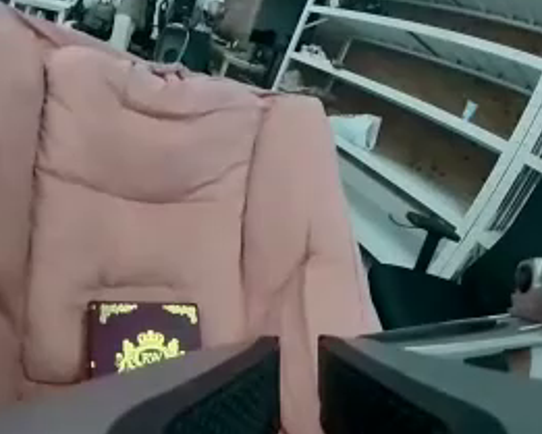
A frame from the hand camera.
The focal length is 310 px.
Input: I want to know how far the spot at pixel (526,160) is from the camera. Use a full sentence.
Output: The distance between the camera and the spot at pixel (526,160) comes out to 114.6 cm.
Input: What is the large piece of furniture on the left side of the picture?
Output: It is a padded pink armchair.
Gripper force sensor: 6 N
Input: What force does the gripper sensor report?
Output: 6 N
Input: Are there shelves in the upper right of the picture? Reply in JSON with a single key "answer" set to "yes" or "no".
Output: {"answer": "yes"}
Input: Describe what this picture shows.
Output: A dark purple item with a gold crown design rests on a padded pink chair, with mostly bare white-framed shelves behind it and dark gripper fingers at the bottom.
